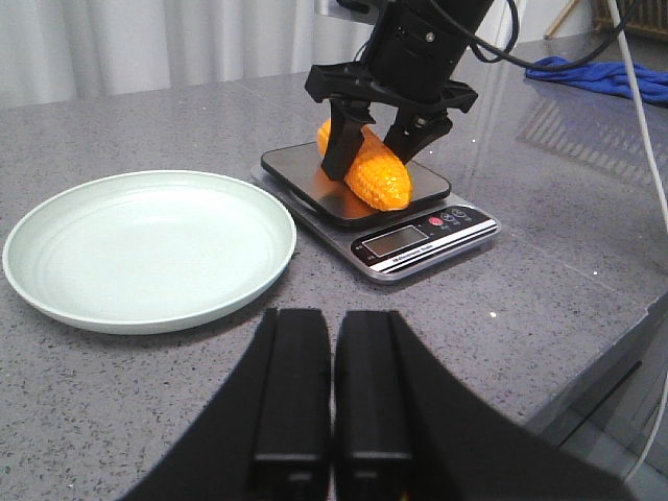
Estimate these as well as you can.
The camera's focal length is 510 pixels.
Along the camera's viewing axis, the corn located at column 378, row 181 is 15.9 inches out.
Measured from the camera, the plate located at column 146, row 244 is 15.7 inches away.
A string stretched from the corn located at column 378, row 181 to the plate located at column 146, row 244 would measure 7.4 inches.
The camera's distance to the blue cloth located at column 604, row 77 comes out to 38.1 inches.
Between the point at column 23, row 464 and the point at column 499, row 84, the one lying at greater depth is the point at column 499, row 84.
